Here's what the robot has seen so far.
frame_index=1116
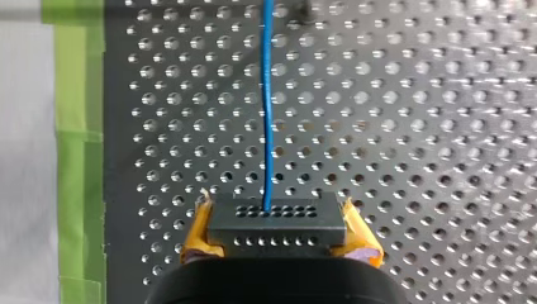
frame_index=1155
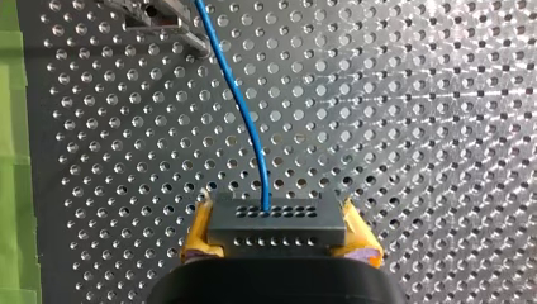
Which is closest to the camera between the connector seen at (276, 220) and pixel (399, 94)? The connector seen at (276, 220).
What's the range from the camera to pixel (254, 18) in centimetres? About 31.7 cm.
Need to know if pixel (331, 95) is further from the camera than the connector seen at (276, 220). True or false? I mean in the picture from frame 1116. True.
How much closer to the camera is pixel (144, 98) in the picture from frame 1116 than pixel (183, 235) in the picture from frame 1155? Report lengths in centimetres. 5.4 cm.
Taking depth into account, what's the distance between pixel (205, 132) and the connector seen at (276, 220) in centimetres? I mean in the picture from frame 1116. About 18.6 cm.
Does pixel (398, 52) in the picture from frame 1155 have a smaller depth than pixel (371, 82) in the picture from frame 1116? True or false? False.
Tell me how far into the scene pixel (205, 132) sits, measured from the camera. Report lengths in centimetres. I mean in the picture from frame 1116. About 29.3 cm.
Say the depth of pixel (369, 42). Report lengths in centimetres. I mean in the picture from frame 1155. About 31.8 cm.
